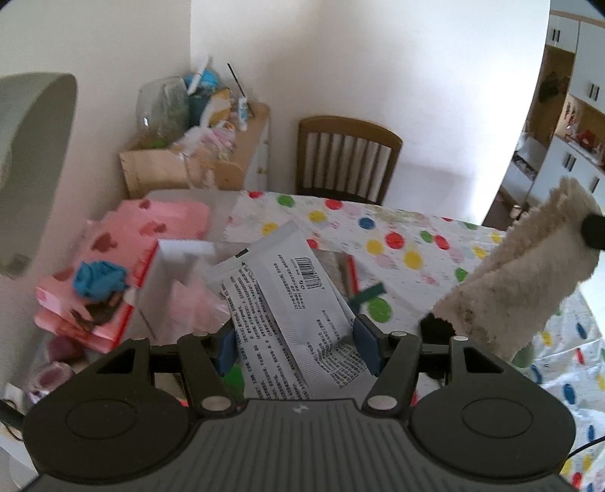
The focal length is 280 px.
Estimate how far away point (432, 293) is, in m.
0.489
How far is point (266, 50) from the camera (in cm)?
92.0
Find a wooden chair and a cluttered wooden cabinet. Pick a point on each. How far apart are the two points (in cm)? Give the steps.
Wooden chair: at (346, 159), depth ≈ 122.8 cm
Cluttered wooden cabinet: at (212, 163), depth ≈ 62.4 cm
Difference across the image ≈ 46.7 cm
Depth difference = 122.8 − 62.4 = 60.4 cm
Distance = √(difference across the image² + depth difference²) = √(46.7² + 60.4²) = 76.3 cm
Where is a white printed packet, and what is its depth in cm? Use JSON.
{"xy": [287, 295], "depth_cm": 14.4}
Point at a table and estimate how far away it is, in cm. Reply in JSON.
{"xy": [397, 242], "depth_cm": 58.1}
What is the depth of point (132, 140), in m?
0.662
